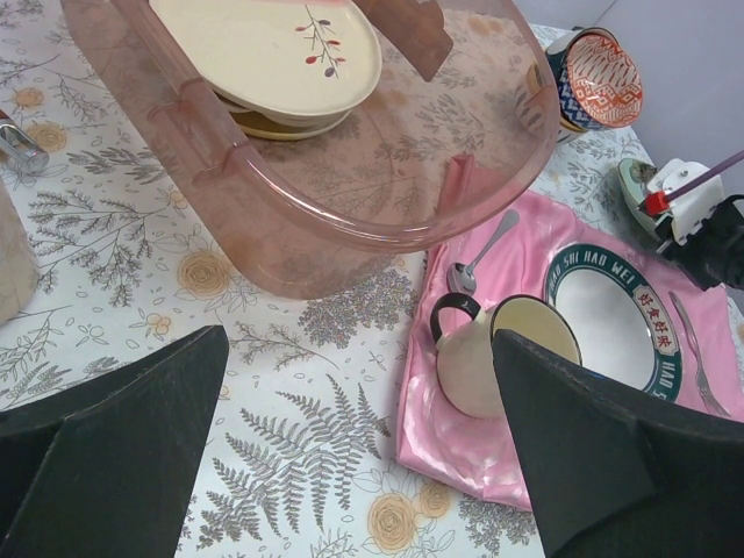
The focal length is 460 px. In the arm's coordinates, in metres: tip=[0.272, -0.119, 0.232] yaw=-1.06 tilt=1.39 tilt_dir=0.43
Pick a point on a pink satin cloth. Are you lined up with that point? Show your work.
Pink satin cloth: pixel (466, 452)
Going straight down, the gripper lands at: (236, 438)
Offset right in the image ≈ 0.182 m
Offset up in the image ≈ -0.001 m
Image right, in the arm's axes = (cos(yaw), sin(yaw)) = (cos(-1.06), sin(-1.06)) = (0.489, -0.872)
Image up, in the arm's axes = (-sin(yaw), cos(yaw)) = (0.872, 0.489)
Move = offset right * image right + offset up * image up = 0.182 * (0.489, -0.872) + (-0.001) * (0.872, 0.489) = (0.088, -0.159) m
Target = tip + move = (0.272, -0.119) + (0.088, -0.159) = (0.360, -0.278) m
Distance to move = sqrt(0.088^2 + (-0.159)^2) = 0.182 m
Lined up (within 0.02 m)? 0.182 >= 0.02, so no
